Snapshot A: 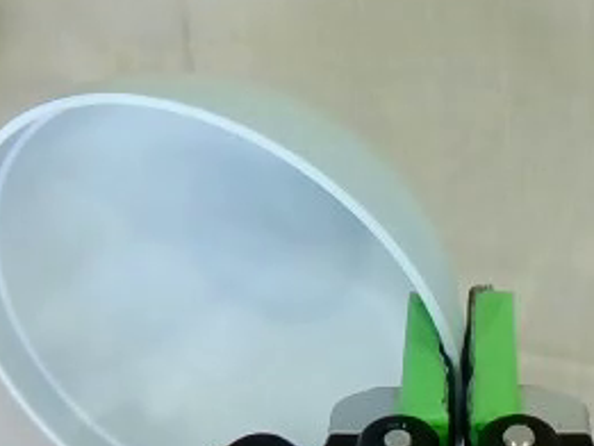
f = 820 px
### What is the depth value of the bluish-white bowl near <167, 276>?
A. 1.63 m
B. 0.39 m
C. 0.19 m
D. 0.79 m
C.

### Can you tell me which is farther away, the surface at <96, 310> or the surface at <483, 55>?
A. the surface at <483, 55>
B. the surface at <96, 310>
A.

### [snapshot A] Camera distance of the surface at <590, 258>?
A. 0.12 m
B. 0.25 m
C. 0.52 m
B.

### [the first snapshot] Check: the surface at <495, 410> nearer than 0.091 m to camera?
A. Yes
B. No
B.

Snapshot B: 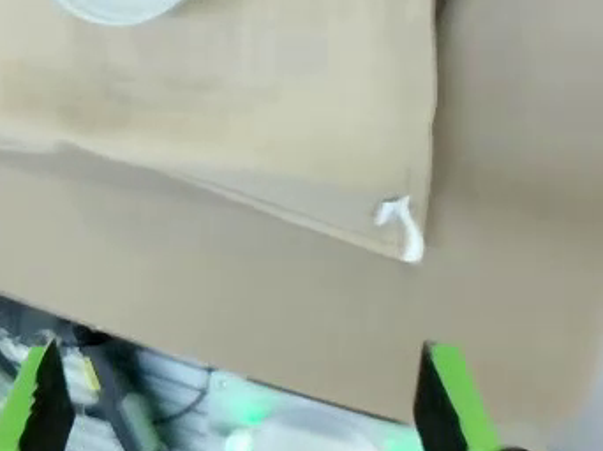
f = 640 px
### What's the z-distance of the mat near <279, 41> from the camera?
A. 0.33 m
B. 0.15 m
A.

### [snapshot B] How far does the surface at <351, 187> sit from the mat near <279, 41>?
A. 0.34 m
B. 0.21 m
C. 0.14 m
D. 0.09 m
D.

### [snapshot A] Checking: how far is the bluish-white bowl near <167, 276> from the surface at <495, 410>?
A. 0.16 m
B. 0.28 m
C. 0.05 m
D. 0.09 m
D.

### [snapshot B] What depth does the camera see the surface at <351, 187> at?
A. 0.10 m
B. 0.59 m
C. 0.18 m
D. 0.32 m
D.

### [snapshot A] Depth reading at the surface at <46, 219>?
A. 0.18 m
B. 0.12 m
A.

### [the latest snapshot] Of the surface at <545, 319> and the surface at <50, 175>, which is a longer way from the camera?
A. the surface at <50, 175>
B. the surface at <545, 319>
A.

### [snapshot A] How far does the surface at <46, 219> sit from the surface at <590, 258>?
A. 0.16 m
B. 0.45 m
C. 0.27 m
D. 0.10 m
A.

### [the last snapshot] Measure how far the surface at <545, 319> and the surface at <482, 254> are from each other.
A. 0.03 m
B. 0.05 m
B.

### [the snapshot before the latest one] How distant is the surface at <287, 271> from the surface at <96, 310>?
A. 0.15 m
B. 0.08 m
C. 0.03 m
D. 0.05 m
D.

